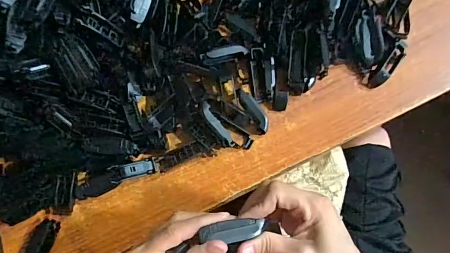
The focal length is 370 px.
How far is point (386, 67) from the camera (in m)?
0.393
